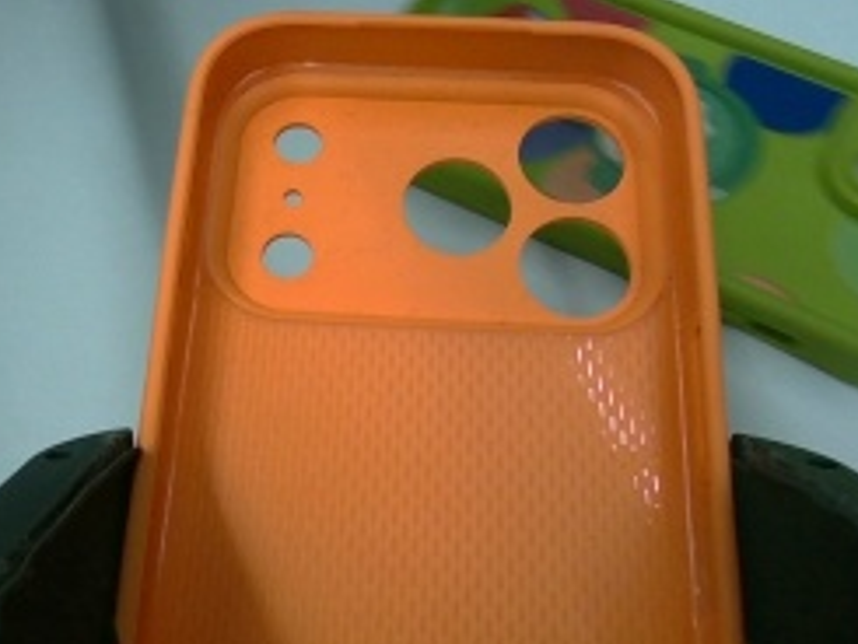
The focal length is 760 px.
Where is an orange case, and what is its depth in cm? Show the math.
Location: (429, 624)
Edges: (145, 425), (723, 425)
Apparent span = 723 − 145 = 578 px
True span ≈ 6.6 cm
Distance from the camera = focal length × true span ÷ apparent span = 760 × 6.6 ÷ 578 = 8.7 cm
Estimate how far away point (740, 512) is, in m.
0.083
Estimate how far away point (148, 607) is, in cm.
8.6
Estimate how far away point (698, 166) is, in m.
0.095
